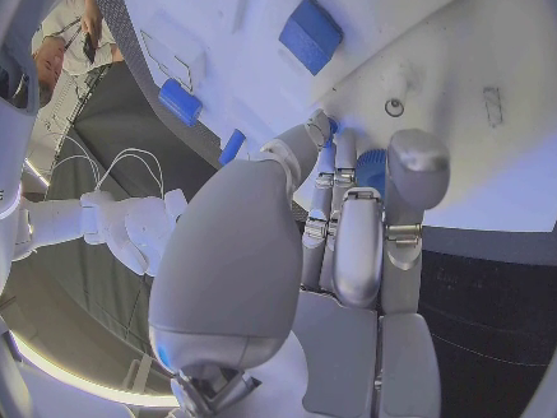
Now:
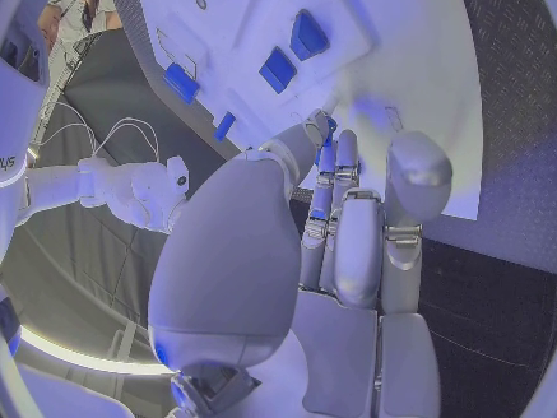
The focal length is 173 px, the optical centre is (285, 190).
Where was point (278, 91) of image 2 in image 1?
[313, 70]
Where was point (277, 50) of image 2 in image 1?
[308, 0]
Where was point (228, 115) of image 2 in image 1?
[236, 133]
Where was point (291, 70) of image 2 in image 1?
[334, 32]
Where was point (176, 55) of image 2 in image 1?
[169, 65]
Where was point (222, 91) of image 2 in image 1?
[227, 103]
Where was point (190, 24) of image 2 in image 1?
[178, 15]
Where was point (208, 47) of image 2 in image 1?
[202, 42]
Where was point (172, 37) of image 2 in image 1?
[157, 36]
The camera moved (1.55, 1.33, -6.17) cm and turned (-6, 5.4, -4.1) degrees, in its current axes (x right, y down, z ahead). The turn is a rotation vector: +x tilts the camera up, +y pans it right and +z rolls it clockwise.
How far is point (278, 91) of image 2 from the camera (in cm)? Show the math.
In image 1: (313, 70)
Lens distortion: too large to triangulate
Depth ~ 12.4 cm
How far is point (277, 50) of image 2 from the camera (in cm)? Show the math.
In image 1: (308, 0)
Lens distortion: too large to triangulate
Depth ~ 11.2 cm
